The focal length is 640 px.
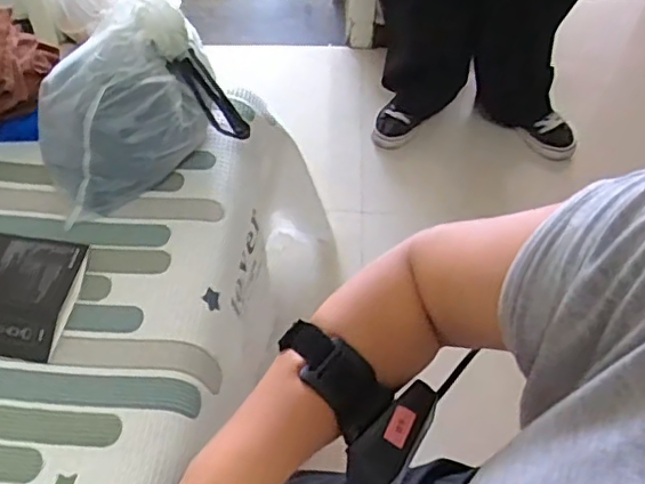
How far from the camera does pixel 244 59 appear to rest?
184.4 centimetres

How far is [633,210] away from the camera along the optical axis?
0.287 meters

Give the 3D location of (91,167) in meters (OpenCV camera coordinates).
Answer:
(-0.307, -0.099, 0.823)

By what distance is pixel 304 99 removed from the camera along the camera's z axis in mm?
1924

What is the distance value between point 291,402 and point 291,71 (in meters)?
1.599

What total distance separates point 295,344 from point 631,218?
20.5cm

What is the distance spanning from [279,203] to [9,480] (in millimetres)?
684

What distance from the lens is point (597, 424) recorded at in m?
0.282

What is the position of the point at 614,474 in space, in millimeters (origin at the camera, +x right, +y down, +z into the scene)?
(112, 90, 265)

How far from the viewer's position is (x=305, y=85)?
1877 mm

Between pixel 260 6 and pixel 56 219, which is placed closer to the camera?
pixel 56 219

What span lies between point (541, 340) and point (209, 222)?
60.3cm

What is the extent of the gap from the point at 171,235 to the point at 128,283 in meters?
0.086

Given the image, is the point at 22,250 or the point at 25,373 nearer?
the point at 25,373

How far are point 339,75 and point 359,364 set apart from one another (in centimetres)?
156.0

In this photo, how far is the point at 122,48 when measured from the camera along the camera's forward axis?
824mm

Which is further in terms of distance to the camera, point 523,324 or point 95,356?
point 95,356

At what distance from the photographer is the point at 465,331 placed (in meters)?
0.417

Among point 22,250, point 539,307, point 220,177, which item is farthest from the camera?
point 220,177

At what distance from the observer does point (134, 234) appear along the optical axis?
84.9 cm

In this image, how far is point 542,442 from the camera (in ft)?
1.028

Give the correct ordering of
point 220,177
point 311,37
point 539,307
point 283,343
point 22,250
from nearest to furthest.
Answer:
1. point 539,307
2. point 283,343
3. point 22,250
4. point 220,177
5. point 311,37

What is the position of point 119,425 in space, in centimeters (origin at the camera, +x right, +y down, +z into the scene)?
(-22.5, 19.9, 69.5)
